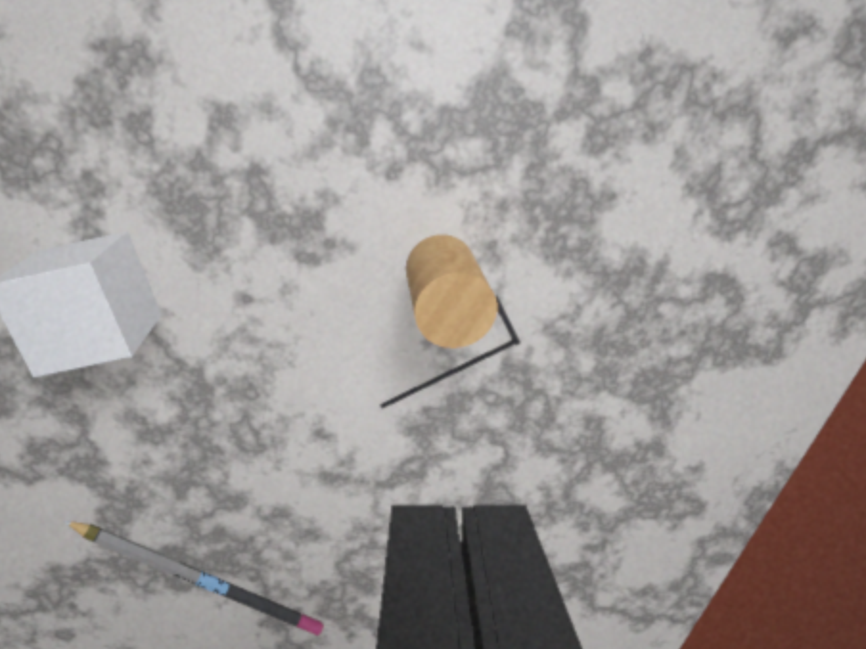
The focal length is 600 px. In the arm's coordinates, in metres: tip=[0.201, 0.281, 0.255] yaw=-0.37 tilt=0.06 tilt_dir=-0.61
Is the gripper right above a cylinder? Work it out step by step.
Cylinder: at (449, 291)
Going straight down, the gripper lands at: (398, 244)
Gap right in the picture ≈ 0.015 m
Gap up in the picture ≈ -0.004 m
Picture right, in the arm's axes = (cos(yaw), sin(yaw)) = (cos(-0.37), sin(-0.37)) = (0.932, -0.362)
Picture up, in the arm's axes = (-sin(yaw), cos(yaw)) = (0.362, 0.932)
Move = gap right · picture right + gap up · picture up = 0.015 · (0.932, -0.362) + (-0.004) · (0.362, 0.932) = (0.013, -0.009) m
Target = tip + move = (0.201, 0.281) + (0.013, -0.009) = (0.214, 0.272) m
Distance to move = √(0.013² + (-0.009)²) = 0.016 m
Lined up (within 0.02 m)? 0.016 < 0.02, so yes
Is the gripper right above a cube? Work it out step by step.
Cube: at (77, 305)
Going straight down, the gripper lands at: (398, 244)
Gap right in the picture ≈ -0.113 m
Gap up in the picture ≈ -0.007 m
Picture right, in the arm's axes = (cos(yaw), sin(yaw)) = (cos(-0.37), sin(-0.37)) = (0.932, -0.362)
Picture up, in the arm's axes = (-sin(yaw), cos(yaw)) = (0.362, 0.932)
Move = gap right · picture right + gap up · picture up = -0.113 · (0.932, -0.362) + (-0.007) · (0.362, 0.932) = (-0.108, 0.034) m
Target = tip + move = (0.201, 0.281) + (-0.108, 0.034) = (0.093, 0.315) m
Distance to move = √((-0.108)² + 0.034²) = 0.113 m
Lined up (within 0.02 m)? 0.113 ≥ 0.02, so no
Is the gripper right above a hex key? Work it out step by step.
Hex key: at (464, 364)
Going straight down, the gripper lands at: (398, 244)
Gap right in the picture ≈ 0.029 m
Gap up in the picture ≈ -0.056 m
Picture right, in the arm's axes = (cos(yaw), sin(yaw)) = (cos(-0.37), sin(-0.37)) = (0.932, -0.362)
Picture up, in the arm's axes = (-sin(yaw), cos(yaw)) = (0.362, 0.932)
Move = gap right · picture right + gap up · picture up = 0.029 · (0.932, -0.362) + (-0.056) · (0.362, 0.932) = (0.007, -0.063) m
Target = tip + move = (0.201, 0.281) + (0.007, -0.063) = (0.208, 0.218) m
Distance to move = √(0.007² + (-0.063)²) = 0.063 m
Lined up (within 0.02 m)? 0.063 ≥ 0.02, so no
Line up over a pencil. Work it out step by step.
Pencil: at (196, 577)
Going straight down, the gripper lands at: (398, 244)
Gap right in the picture ≈ -0.103 m
Gap up in the picture ≈ -0.172 m
Picture right, in the arm's axes = (cos(yaw), sin(yaw)) = (cos(-0.37), sin(-0.37)) = (0.932, -0.362)
Picture up, in the arm's axes = (-sin(yaw), cos(yaw)) = (0.362, 0.932)
Move = gap right · picture right + gap up · picture up = -0.103 · (0.932, -0.362) + (-0.172) · (0.362, 0.932) = (-0.158, -0.123) m
Target = tip + move = (0.201, 0.281) + (-0.158, -0.123) = (0.043, 0.158) m
Distance to move = √((-0.158)² + (-0.123)²) = 0.200 m
Lined up already (within 0.02 m)? 0.200 ≥ 0.02, so no
